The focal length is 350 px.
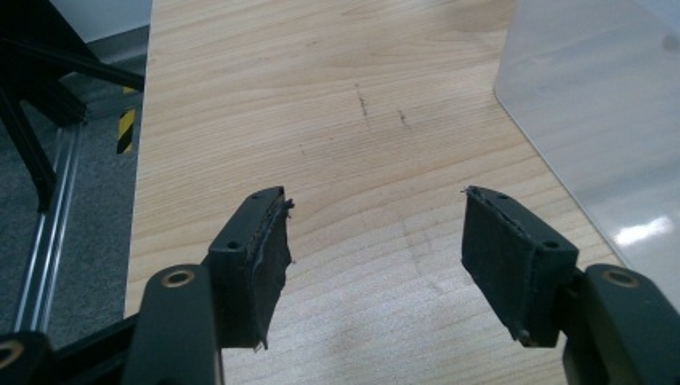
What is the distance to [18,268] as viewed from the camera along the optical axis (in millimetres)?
906

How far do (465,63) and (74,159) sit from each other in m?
1.252

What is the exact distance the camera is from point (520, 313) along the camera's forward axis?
0.250 feet

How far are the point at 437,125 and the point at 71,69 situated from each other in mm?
1280

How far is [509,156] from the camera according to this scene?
0.187 meters

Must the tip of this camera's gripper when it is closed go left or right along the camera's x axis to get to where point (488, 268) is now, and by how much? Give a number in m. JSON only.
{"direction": "right", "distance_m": 0.028}

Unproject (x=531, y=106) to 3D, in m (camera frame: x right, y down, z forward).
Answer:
(0.101, -0.044, 0.181)

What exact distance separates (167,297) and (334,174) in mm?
140

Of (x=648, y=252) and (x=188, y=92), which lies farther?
(x=188, y=92)

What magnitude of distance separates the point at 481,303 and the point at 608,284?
0.094 metres

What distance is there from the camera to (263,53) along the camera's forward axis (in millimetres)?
260

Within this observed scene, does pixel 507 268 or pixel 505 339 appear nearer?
pixel 507 268

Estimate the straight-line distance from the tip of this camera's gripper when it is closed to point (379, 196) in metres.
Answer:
0.074

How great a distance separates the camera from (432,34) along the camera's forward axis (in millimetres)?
245

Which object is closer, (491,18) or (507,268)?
(507,268)

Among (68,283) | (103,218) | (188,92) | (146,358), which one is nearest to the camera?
(146,358)

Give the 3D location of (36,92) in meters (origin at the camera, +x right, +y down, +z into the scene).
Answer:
(-0.908, -0.296, 1.033)

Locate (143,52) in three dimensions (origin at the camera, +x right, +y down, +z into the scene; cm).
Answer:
(-75.0, -53.3, 132.2)

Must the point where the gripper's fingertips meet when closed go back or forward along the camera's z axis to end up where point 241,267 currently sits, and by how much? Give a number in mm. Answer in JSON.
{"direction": "back", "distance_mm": 42}

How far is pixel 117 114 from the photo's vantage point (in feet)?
3.805

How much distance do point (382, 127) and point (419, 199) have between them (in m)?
0.053

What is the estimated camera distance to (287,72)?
24.5 centimetres

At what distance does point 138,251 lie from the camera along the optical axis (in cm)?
18.8

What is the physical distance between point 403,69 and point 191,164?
0.491 ft

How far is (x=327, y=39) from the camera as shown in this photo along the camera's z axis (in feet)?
0.848

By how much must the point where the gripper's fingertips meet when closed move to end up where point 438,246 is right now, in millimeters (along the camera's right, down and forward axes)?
(37, 20, 55)

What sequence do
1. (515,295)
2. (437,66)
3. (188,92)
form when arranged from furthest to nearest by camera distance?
1. (188,92)
2. (437,66)
3. (515,295)
